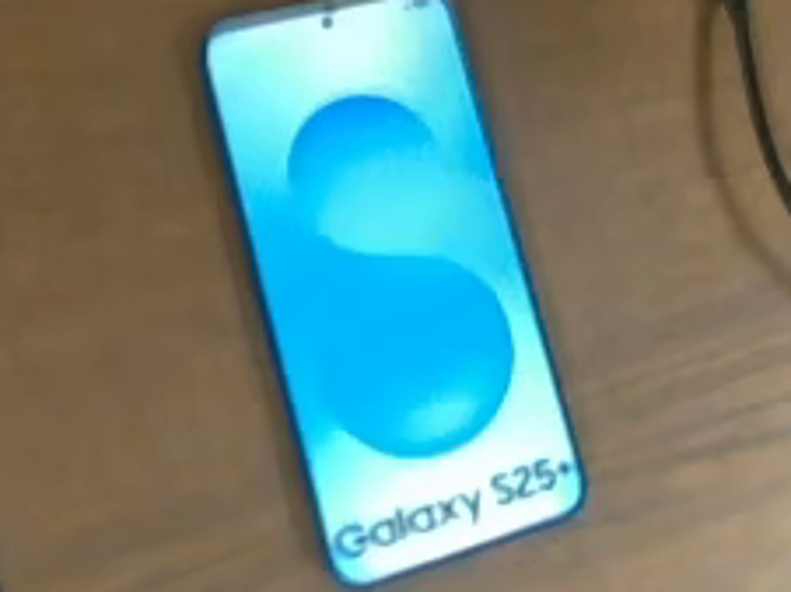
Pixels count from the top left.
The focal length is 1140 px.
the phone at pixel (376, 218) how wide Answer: 7.5 cm
